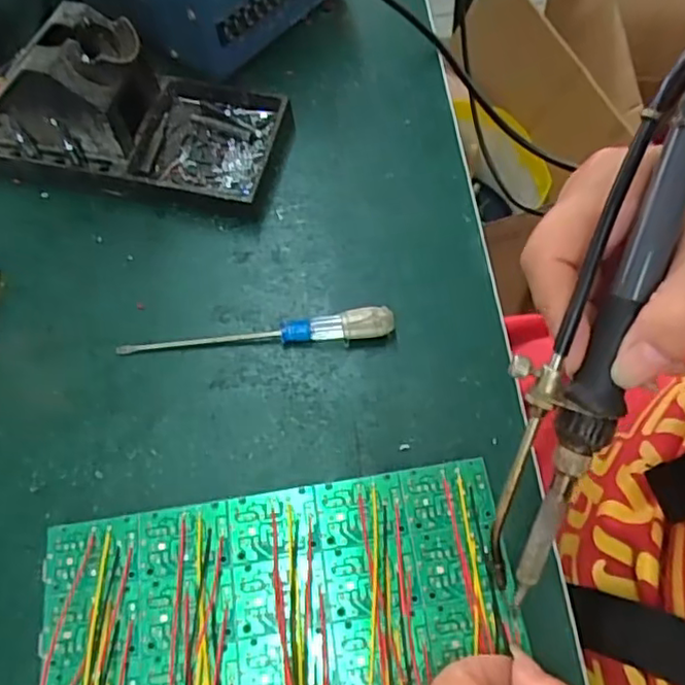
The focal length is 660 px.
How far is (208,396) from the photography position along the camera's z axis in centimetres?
30.3

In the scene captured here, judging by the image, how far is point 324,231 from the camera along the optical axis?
0.339 metres

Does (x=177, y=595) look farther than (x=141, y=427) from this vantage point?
No

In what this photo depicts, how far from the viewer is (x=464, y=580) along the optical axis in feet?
0.833

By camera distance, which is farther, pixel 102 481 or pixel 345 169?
pixel 345 169

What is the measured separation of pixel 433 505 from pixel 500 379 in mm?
69

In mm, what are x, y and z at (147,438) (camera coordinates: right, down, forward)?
(-85, 42, 295)

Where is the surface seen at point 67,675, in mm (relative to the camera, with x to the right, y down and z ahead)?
(-98, 118, 246)

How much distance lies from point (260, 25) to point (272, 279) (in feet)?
0.517

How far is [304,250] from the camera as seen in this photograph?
1.097 ft

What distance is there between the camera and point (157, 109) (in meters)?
0.356

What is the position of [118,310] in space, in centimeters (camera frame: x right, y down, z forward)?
(-10.7, -1.6, 32.1)

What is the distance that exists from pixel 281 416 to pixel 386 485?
5.9 cm

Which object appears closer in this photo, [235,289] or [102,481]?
[102,481]

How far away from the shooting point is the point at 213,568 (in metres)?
0.258

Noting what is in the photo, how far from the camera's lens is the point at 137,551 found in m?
0.262

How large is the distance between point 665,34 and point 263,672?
1.088m

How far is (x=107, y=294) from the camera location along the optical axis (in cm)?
32.6

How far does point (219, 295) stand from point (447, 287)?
0.368ft

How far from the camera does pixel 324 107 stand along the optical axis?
37.8cm

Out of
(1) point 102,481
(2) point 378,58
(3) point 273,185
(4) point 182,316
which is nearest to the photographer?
(1) point 102,481

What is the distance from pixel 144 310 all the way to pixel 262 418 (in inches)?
3.16

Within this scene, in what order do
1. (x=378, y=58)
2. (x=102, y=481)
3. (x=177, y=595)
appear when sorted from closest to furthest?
(x=177, y=595)
(x=102, y=481)
(x=378, y=58)
